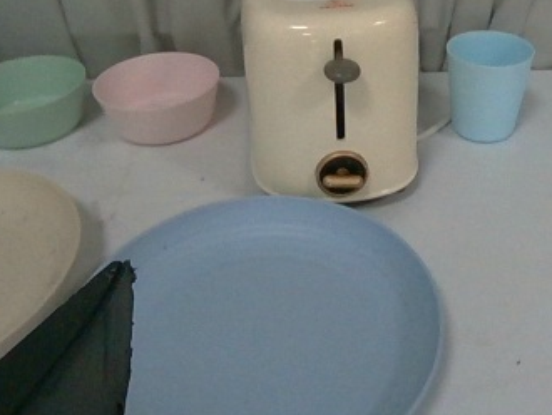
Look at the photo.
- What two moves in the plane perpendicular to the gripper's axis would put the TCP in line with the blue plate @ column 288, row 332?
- Move 3.2 centimetres left and 26.4 centimetres down.
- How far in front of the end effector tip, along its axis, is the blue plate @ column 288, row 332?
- 22.3 centimetres more.
